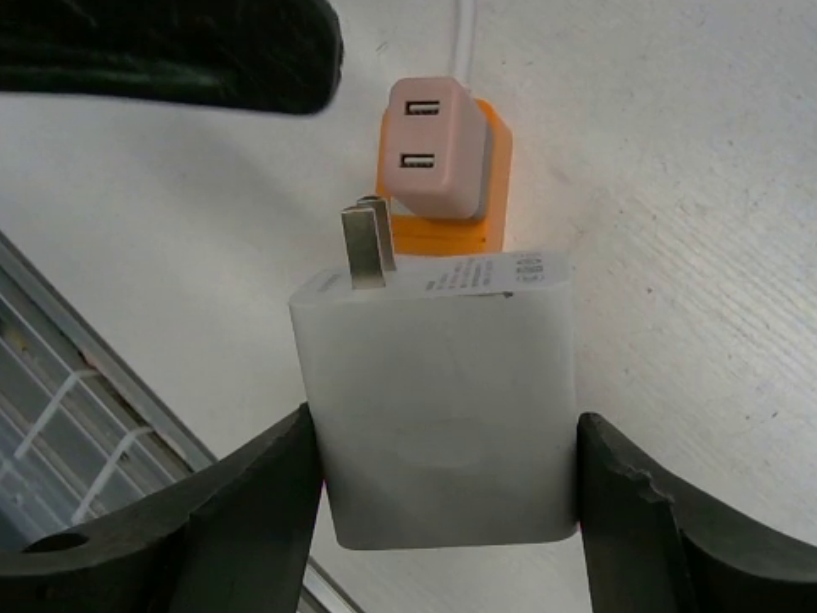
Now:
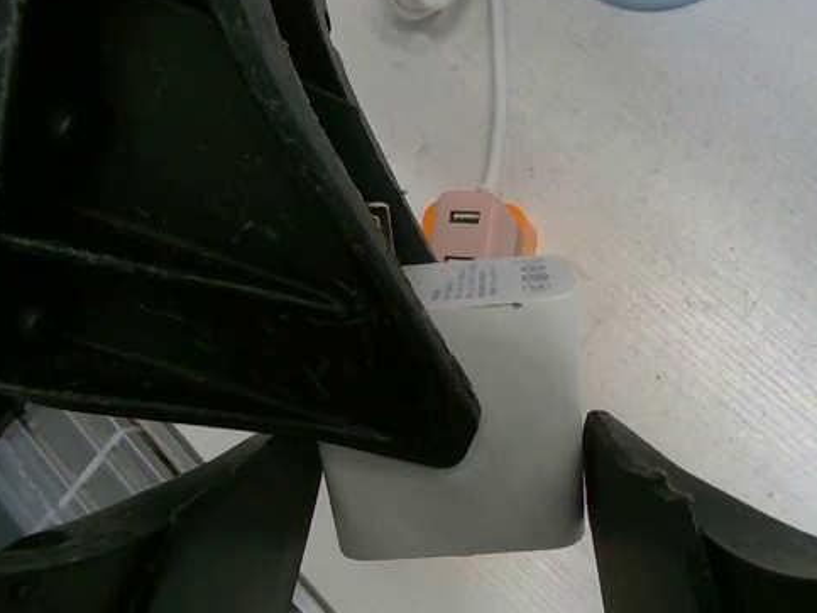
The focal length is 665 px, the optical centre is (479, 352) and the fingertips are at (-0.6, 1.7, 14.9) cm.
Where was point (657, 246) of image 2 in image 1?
[646, 144]
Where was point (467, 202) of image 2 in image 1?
[425, 90]
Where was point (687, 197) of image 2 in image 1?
[679, 86]
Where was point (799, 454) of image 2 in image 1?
[805, 369]
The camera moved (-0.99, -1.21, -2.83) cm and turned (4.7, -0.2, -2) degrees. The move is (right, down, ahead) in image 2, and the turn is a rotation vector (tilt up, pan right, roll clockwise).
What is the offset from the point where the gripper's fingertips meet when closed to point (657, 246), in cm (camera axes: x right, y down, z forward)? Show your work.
Same point in image 1: (646, 144)
Lens distortion: small
Corrected for the turn = (646, 144) rotated by (-4.7, 0.2, 2) degrees = (651, 208)
Shift in y = 208 - 246 = -38 px
Pixels from centre = 208 - 352 = -144 px
Depth = (focal length * move down - pixels from centre * move ahead) / shift = (665 * (-1.21) - (-144) * (-2.83)) / (-38) = (-804.65 - 407.52) / (-38) = -1212.17 / (-38) = 31.9 cm
Right of the camera = (x - centre x) * depth / focal length = (657 - 479) * 31.9 / 665 = 8.5 cm
Down from the camera = (y - centre y) * depth / focal length = (246 - 352) * 31.9 / 665 = -5.1 cm
Offset = (right, down, depth) - fingertips = (8.5, -5.1, 31.9) - (-0.6, 1.7, 14.9) = (9.1, -6.8, 17.0) cm
Between the fingers? no
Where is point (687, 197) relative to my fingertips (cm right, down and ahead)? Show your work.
Same point in image 1: (679, 86)
Lens distortion: small
Corrected for the turn = (679, 86) rotated by (-4.7, 0.2, 2) degrees = (684, 154)
Shift in y = 154 - 197 = -43 px
Pixels from centre = 154 - 352 = -198 px
Depth = (focal length * move down - pixels from centre * move ahead) / shift = (665 * (-1.21) - (-198) * (-2.83)) / (-43) = (-804.65 - 560.34) / (-43) = -1364.99 / (-43) = 31.7 cm
Right of the camera = (x - centre x) * depth / focal length = (687 - 479) * 31.7 / 665 = 9.9 cm
Down from the camera = (y - centre y) * depth / focal length = (197 - 352) * 31.7 / 665 = -7.4 cm
Offset = (right, down, depth) - fingertips = (9.9, -7.4, 31.7) - (-0.6, 1.7, 14.9) = (10.5, -9.1, 16.8) cm
Between the fingers? no
